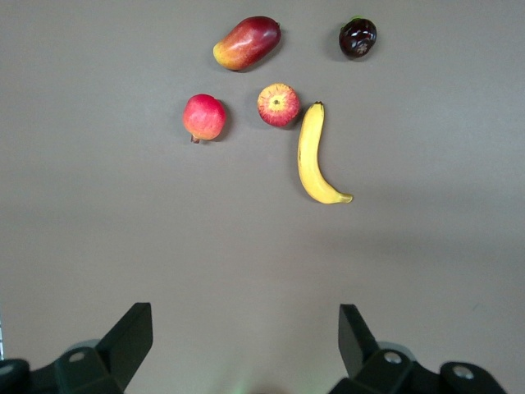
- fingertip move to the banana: right: 10.2 cm / up: 5.4 cm / forward: 41.8 cm
